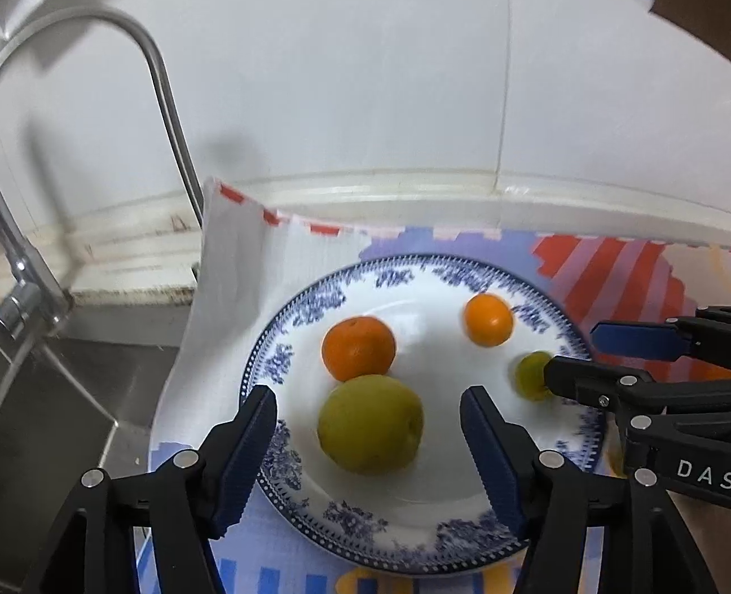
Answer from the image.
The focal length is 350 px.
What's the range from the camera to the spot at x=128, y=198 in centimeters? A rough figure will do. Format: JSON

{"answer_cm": 30}

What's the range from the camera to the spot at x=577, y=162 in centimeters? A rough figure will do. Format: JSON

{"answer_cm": 26}

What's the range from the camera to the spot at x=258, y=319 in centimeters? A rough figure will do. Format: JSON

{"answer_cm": 24}

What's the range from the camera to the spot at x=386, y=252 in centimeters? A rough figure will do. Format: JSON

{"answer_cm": 28}

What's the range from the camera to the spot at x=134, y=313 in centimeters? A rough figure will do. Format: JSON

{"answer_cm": 29}

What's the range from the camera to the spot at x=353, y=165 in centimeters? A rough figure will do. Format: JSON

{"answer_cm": 28}

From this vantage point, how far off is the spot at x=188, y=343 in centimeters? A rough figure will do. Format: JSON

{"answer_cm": 19}

